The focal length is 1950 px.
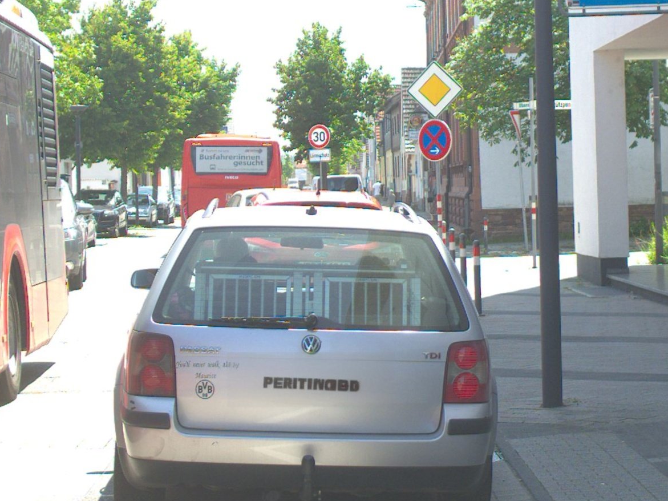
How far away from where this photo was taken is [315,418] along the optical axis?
8.02m

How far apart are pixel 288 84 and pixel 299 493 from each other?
139 feet

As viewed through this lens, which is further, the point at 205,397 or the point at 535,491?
the point at 535,491

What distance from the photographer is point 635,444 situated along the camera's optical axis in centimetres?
1136

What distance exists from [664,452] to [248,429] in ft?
12.1

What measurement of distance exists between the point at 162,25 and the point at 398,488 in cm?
6783

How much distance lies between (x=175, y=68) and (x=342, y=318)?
66.4 m

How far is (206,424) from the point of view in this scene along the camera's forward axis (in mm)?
8013

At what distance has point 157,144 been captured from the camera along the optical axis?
243ft

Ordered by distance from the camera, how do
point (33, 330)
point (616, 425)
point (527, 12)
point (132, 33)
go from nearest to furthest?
point (616, 425) → point (33, 330) → point (527, 12) → point (132, 33)

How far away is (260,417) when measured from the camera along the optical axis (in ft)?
26.4

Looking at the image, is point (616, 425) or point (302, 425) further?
point (616, 425)

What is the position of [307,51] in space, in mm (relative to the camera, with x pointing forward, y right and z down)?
(50796, -686, -5141)

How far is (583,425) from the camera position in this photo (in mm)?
12496

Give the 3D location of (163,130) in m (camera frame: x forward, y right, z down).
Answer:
(74.78, -6.53, -4.57)

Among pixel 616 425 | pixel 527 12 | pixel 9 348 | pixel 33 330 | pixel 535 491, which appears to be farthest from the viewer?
pixel 527 12

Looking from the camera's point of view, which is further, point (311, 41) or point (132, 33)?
point (132, 33)

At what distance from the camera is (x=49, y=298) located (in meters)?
15.1

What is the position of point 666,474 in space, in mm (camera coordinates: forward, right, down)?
(10378, 1762, 1180)

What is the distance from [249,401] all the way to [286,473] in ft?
1.08

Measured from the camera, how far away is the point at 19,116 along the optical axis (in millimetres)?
16002

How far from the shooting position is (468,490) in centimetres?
800

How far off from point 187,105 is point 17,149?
188ft
